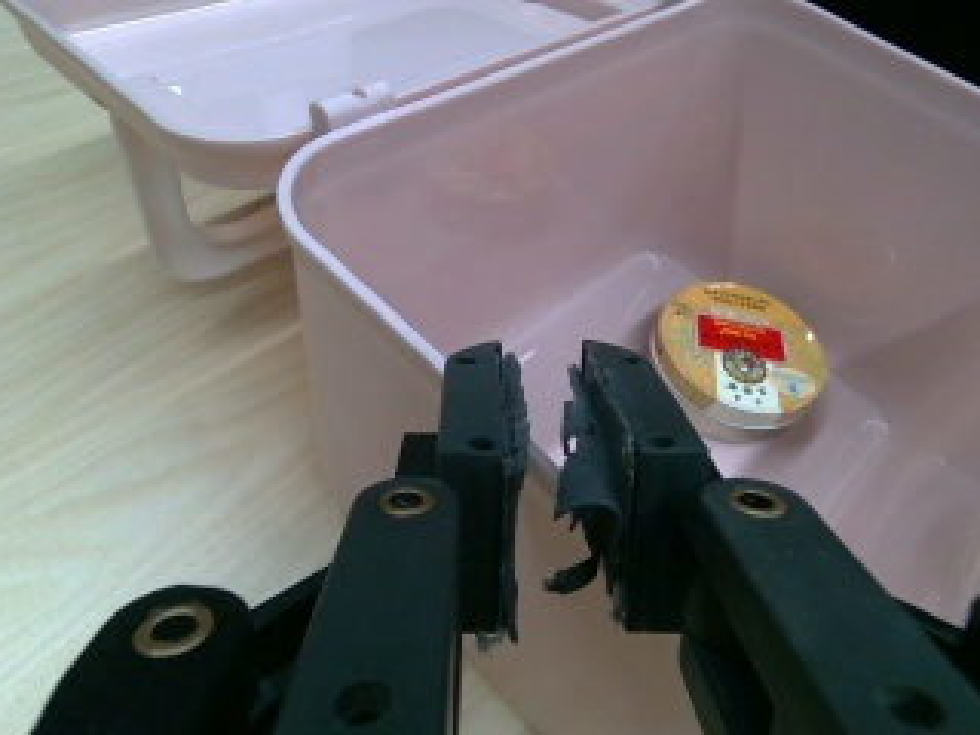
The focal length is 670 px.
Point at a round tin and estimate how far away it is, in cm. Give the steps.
Pixel: (736, 353)
Edges: (692, 286), (784, 424)
Apparent size = √((784 − 692)² + (424 − 286)²) = 166 px
Real size ≈ 6.9 cm
Depth = focal length × real size ÷ apparent size = 670 × 6.9 ÷ 166 = 27.8 cm
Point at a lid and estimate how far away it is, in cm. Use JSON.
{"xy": [228, 68], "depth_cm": 24.4}
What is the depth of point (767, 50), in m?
0.25
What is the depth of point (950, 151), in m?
0.22
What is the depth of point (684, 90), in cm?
25.4
